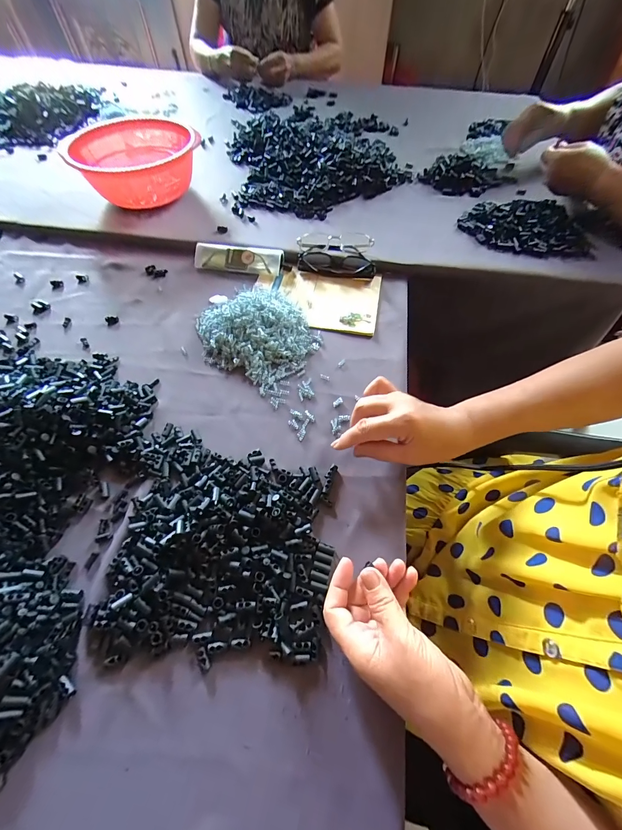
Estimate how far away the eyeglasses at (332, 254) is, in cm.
56.1
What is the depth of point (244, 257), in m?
0.559
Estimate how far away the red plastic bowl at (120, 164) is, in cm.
64.3
